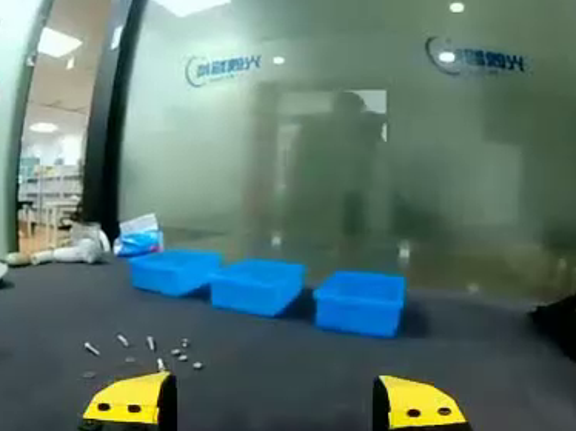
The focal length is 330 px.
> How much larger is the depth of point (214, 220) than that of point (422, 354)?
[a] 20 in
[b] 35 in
a
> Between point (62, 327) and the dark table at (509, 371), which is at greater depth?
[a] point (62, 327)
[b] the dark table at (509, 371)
a
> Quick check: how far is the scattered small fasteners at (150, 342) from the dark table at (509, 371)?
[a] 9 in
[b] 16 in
b
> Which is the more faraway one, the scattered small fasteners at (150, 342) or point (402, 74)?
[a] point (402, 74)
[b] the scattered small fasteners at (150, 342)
a
